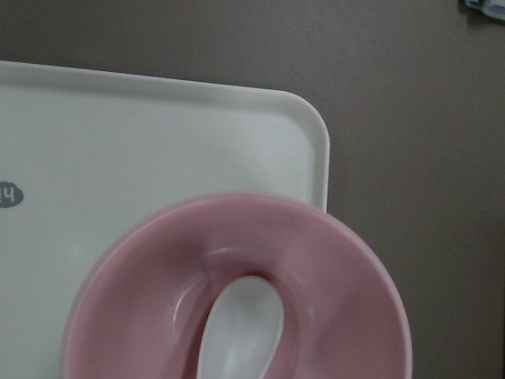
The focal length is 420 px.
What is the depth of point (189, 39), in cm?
27.5
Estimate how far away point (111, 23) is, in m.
0.27
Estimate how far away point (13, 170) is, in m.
0.26
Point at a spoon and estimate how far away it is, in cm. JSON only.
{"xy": [241, 334], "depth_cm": 22.2}
